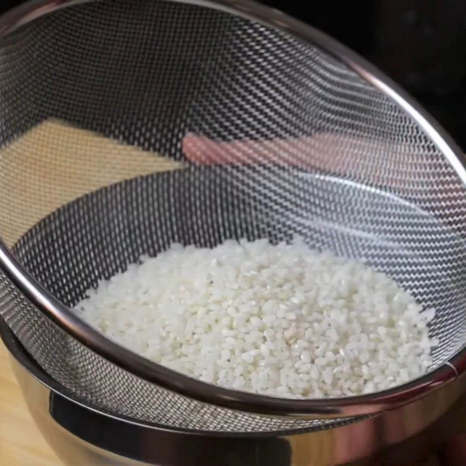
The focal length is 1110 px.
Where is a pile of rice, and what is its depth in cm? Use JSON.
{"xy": [265, 318], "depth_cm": 42.9}
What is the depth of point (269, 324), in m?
0.425
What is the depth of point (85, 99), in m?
0.541
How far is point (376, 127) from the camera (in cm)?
50.2
